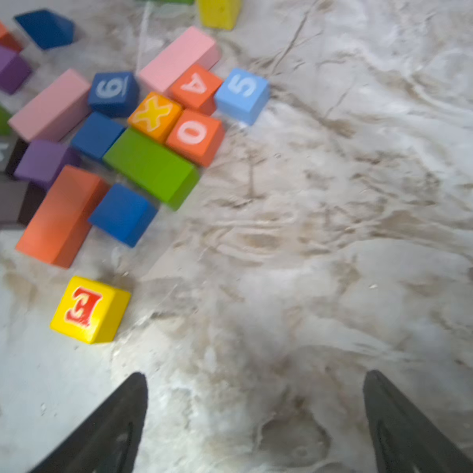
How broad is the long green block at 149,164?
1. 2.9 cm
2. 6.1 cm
1

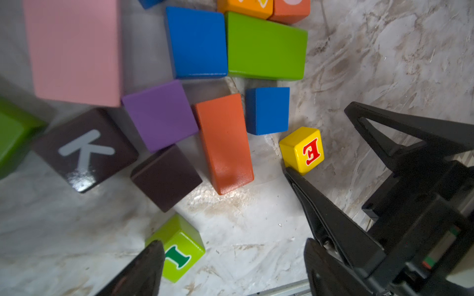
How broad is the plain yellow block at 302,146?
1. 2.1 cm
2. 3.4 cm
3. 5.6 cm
2

